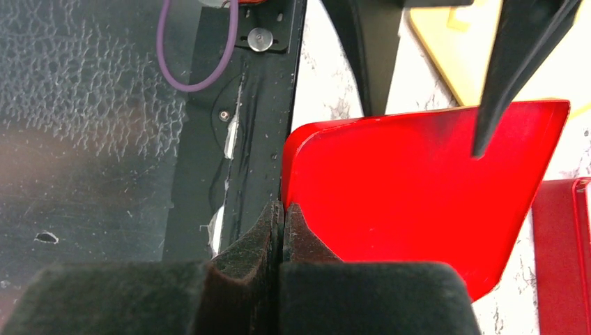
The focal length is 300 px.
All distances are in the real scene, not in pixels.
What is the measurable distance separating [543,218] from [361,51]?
31.3 cm

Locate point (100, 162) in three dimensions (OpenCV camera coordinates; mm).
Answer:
(-231, -8, 351)

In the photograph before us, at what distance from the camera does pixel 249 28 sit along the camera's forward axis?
36.4 centimetres

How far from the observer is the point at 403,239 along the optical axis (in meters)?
0.20

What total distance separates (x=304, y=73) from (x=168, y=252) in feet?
0.85

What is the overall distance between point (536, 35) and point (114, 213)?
39.1cm

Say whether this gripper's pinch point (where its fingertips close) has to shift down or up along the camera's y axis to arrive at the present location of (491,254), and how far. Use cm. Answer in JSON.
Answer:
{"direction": "down", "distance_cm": 5.5}

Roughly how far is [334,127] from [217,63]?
0.27m

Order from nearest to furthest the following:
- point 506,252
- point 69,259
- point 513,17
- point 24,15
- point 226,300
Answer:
1. point 226,300
2. point 513,17
3. point 506,252
4. point 69,259
5. point 24,15

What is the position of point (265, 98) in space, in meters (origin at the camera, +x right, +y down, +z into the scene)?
(-0.037, -0.084, 0.359)

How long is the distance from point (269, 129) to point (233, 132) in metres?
0.04

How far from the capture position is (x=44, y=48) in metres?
0.37

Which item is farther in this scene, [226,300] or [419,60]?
[419,60]

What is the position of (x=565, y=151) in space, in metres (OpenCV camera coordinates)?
(0.315, -0.021, 0.351)

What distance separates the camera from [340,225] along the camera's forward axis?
16.4 centimetres

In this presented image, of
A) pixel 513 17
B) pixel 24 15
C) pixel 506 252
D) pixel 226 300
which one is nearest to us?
pixel 226 300

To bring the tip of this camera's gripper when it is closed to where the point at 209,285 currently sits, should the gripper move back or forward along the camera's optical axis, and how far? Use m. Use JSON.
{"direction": "back", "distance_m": 0.113}

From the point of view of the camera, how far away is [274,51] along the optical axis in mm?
363

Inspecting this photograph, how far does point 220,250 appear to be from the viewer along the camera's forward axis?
0.34 meters

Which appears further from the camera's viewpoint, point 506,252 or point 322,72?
point 322,72

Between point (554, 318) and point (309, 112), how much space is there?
0.34m

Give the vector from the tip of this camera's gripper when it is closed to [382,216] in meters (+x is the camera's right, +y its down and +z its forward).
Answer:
(0.055, 0.009, 0.029)

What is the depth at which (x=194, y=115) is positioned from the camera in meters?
0.36

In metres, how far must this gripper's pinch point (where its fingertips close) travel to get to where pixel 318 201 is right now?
0.02

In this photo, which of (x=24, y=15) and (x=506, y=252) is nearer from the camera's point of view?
(x=506, y=252)

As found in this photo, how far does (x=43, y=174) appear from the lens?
1.147 ft

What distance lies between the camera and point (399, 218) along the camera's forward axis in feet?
0.61
